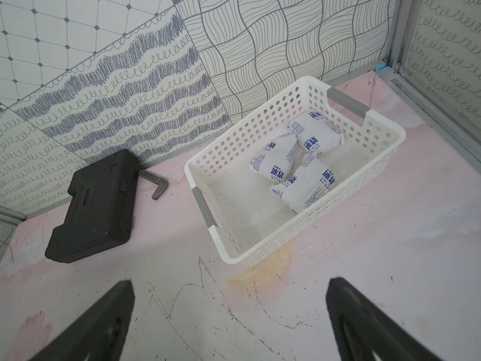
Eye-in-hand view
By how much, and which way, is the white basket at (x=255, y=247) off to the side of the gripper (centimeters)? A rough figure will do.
3 cm right
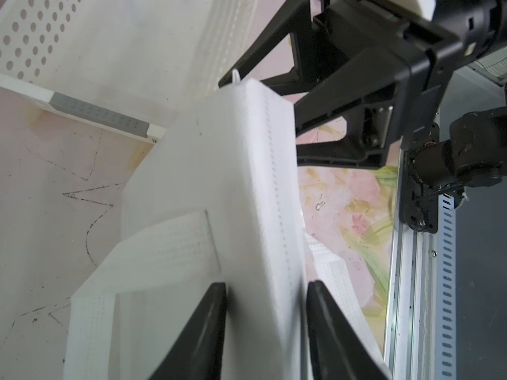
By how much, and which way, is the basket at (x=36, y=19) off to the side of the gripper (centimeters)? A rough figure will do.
23 cm left
